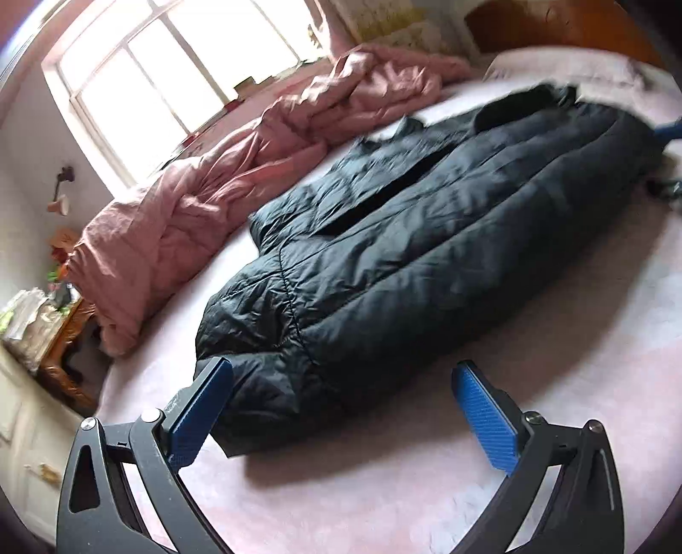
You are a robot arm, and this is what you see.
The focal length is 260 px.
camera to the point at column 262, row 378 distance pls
13.2cm
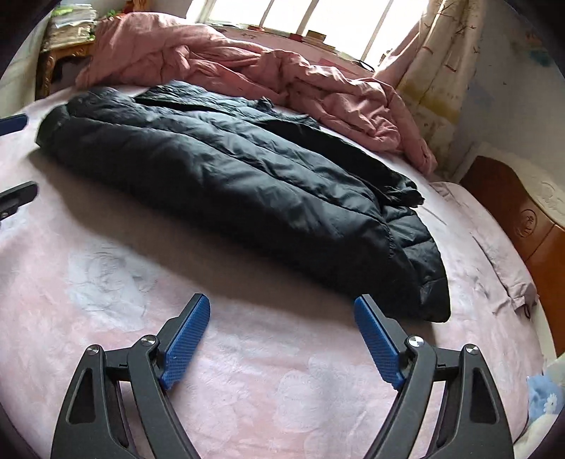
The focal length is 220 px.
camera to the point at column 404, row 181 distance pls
26.0cm
